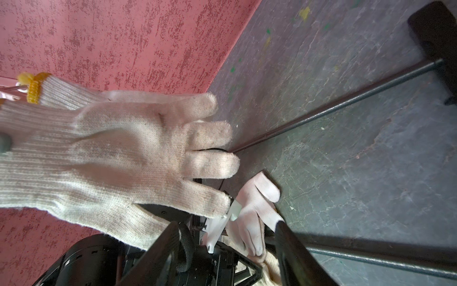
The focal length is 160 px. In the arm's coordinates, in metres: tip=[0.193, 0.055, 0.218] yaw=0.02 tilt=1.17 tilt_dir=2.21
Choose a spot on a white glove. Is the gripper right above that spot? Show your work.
White glove: pixel (255, 198)
Spot straight below the gripper: (356, 220)
Offset right in the picture ≈ -0.157 m
Offset up in the picture ≈ 0.032 m
Picture right, in the arm's axes = (cos(yaw), sin(yaw)) = (cos(0.02), sin(0.02)) = (1.000, 0.020)
Picture up, in the arm's axes = (-sin(yaw), cos(yaw)) = (-0.020, 1.000)
Move = offset right · picture right + offset up · picture up = -0.157 · (1.000, 0.020) + 0.032 · (-0.020, 1.000) = (-0.158, 0.029) m
Goal = tip + move = (0.193, 0.055) + (-0.158, 0.029) = (0.035, 0.084) m
Distance to move = √((-0.158)² + 0.029²) = 0.161 m
Lined up (within 0.02 m)? 0.161 ≥ 0.02, so no
